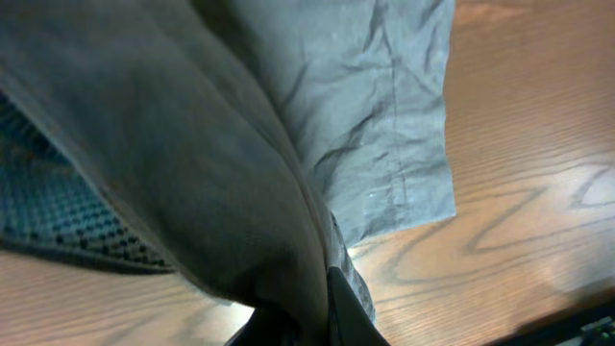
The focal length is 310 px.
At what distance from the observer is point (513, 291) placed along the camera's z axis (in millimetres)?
378

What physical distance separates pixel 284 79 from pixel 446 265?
26.1cm

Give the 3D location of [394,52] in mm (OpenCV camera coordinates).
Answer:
(70, -100, 256)

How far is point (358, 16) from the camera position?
0.239 m

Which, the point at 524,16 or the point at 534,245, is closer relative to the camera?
the point at 524,16

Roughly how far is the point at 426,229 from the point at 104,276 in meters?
0.297

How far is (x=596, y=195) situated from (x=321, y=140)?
0.342 meters

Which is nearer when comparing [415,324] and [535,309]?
[415,324]

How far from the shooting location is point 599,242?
1.267ft

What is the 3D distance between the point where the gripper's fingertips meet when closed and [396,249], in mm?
244

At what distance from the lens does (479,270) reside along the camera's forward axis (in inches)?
13.93

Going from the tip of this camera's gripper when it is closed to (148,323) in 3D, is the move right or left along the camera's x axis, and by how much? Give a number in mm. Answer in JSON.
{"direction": "left", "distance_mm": 144}

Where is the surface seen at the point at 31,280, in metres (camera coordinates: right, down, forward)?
(-0.219, 0.084, 0.244)

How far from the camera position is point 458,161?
301mm

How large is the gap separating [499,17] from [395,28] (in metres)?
0.097

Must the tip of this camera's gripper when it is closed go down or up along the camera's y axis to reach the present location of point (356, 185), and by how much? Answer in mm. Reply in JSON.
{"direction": "up", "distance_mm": 23}

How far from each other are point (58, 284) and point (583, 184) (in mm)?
530

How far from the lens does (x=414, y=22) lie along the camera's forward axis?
249 millimetres

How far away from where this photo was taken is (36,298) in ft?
0.818

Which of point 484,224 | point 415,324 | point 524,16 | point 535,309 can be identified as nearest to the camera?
point 524,16

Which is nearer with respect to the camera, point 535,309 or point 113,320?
point 113,320

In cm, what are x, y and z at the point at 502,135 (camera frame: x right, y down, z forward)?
(18.9, -3.7, 30.4)

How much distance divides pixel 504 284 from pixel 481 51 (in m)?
0.272

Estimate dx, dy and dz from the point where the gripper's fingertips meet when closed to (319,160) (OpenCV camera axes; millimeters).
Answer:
(10, -45, 174)

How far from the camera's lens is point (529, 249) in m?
0.362

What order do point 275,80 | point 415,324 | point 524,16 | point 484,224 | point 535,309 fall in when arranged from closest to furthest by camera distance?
point 275,80 → point 524,16 → point 484,224 → point 415,324 → point 535,309

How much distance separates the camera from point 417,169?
0.292m
